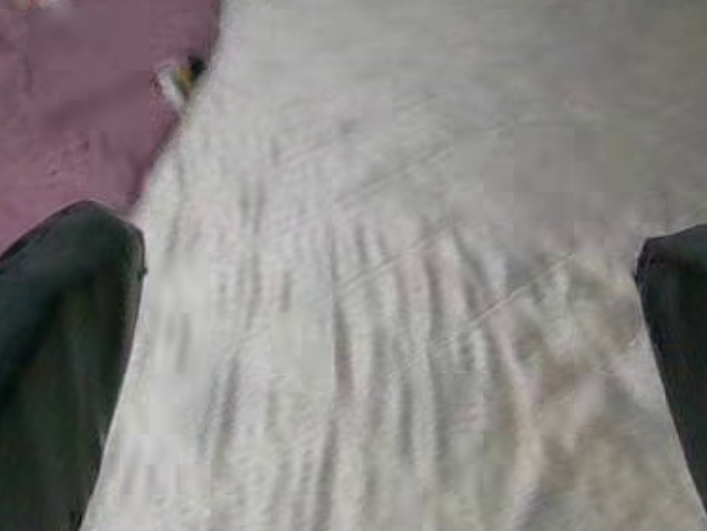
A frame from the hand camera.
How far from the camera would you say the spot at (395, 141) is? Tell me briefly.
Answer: The camera is 0.850m from the spot at (395, 141).
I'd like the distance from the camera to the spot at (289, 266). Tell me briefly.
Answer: 0.664m from the camera.
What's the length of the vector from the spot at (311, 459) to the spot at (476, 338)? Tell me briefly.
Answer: Estimated: 0.173m.
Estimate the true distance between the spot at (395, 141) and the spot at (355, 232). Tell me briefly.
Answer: My estimate is 0.181m.
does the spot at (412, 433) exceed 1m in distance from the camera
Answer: Nope.
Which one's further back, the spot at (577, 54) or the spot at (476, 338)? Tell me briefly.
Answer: The farther one is the spot at (577, 54).
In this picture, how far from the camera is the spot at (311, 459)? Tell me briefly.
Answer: It's 0.513m away.
